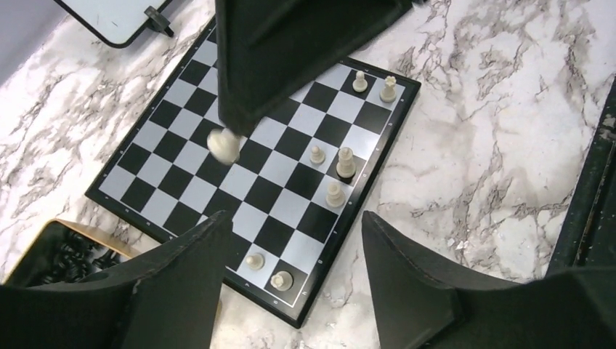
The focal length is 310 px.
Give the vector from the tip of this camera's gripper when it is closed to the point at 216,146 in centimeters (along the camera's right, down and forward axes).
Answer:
(-3.5, -3.3, -1.1)

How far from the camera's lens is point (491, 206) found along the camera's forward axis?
1.011ft

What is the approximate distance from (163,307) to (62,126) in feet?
1.482

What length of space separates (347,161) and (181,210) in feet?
0.600

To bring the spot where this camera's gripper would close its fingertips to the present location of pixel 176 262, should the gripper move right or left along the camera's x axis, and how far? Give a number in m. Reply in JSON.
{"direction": "left", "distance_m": 0.030}

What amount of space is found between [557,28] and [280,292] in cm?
42.6

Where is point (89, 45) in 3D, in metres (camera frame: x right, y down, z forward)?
(-0.321, -0.192, 0.451)

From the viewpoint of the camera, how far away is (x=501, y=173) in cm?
31.7

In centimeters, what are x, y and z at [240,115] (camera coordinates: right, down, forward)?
(-2.7, -2.4, 12.3)

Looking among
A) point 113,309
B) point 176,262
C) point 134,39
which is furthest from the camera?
point 134,39

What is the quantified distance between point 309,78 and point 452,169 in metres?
0.259

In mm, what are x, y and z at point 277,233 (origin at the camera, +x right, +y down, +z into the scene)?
(-33, 54, 310)

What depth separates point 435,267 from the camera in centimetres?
8.1

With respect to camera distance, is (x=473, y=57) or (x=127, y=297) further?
(x=473, y=57)

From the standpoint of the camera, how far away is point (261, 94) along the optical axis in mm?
119

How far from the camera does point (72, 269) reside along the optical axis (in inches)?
12.94

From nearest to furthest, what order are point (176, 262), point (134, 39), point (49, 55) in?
point (176, 262), point (134, 39), point (49, 55)

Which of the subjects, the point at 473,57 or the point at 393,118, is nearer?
the point at 393,118

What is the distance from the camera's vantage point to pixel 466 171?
32.2cm

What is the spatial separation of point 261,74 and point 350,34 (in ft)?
0.115

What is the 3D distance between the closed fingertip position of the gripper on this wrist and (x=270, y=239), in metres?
0.168

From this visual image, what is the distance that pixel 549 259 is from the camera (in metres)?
0.286

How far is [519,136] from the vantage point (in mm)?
326

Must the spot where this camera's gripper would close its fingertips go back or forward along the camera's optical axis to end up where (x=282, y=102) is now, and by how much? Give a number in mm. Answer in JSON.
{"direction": "back", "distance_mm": 28}

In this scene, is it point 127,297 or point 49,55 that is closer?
point 127,297

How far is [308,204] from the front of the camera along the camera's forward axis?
0.315 metres
